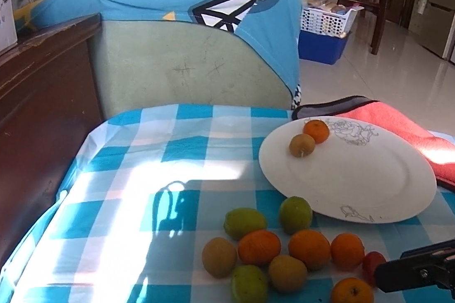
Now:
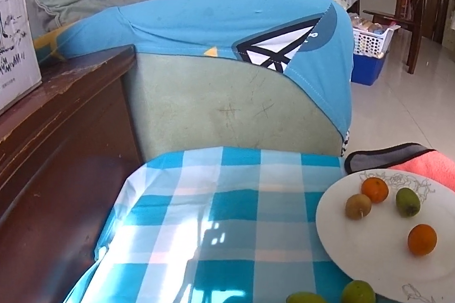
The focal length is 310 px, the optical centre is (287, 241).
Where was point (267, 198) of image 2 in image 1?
[217, 142]
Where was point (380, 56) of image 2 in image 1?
[342, 35]
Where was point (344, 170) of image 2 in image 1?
[291, 119]
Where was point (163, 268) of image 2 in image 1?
[117, 203]
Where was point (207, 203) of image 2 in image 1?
[161, 148]
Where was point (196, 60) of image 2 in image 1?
[155, 24]
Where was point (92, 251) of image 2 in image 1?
[54, 195]
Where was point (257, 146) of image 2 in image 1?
[210, 102]
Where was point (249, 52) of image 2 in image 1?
[203, 15]
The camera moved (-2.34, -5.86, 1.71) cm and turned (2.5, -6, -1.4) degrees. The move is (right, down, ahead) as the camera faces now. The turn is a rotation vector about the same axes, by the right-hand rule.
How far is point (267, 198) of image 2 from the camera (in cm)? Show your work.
Same point in image 1: (217, 142)
Lens distortion: too large to triangulate
Depth by eye ≈ 36.7 cm
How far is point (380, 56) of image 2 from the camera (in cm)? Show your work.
Same point in image 1: (342, 35)
Lens distortion: too large to triangulate
Depth by eye ≈ 142.8 cm
